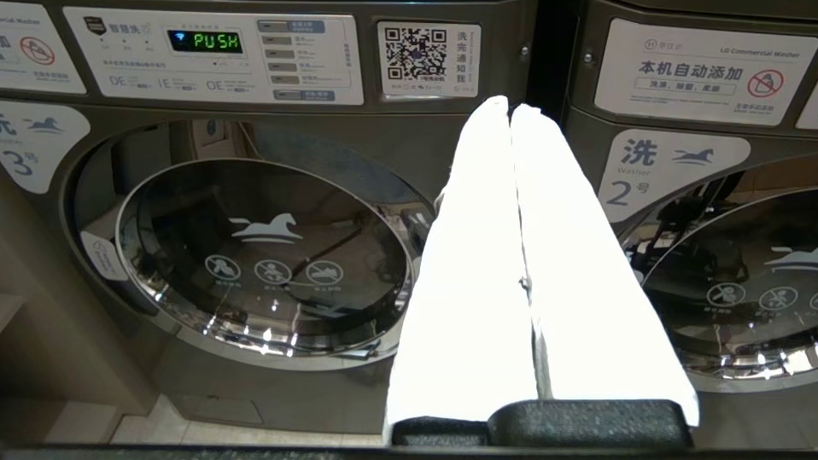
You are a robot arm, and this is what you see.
- In the real world, how long is the Commercial Dryer label located at x=694, y=74?
- about 0.194 m
- Give me the depth of the Commercial Dryer label located at x=694, y=74.
- about 0.555 m
